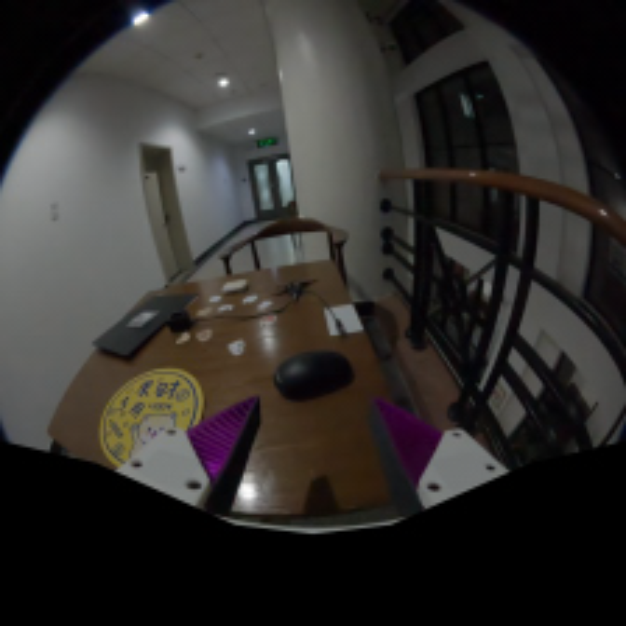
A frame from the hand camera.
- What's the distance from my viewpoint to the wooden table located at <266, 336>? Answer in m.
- 0.452 m.
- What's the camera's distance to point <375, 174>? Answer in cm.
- Roughly 132.2 cm.
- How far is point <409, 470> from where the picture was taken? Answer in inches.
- 3.1 in from the camera.
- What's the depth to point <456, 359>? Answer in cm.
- I'd say 87.5 cm.
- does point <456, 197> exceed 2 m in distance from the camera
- Yes
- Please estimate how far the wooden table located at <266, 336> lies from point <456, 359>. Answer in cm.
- I get 81.5 cm.
